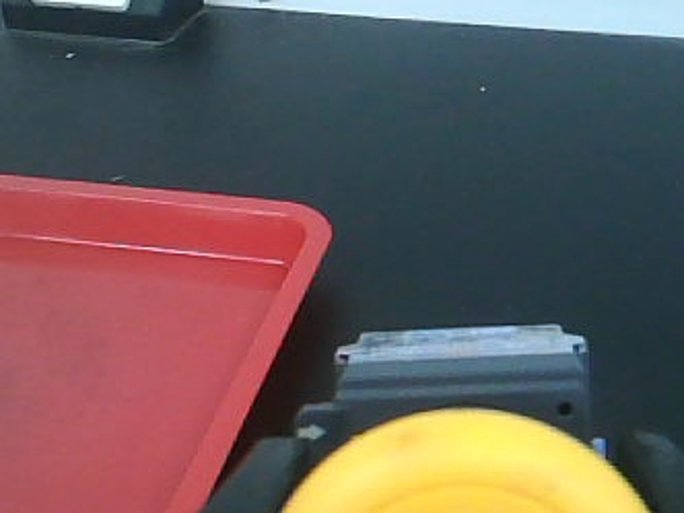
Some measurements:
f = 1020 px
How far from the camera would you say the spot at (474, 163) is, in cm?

70.1

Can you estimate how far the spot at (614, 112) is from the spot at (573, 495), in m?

0.700

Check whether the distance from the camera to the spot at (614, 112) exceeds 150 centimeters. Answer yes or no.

no

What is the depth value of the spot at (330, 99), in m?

0.794

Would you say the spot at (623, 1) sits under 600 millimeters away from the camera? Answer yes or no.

no

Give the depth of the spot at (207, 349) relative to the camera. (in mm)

552

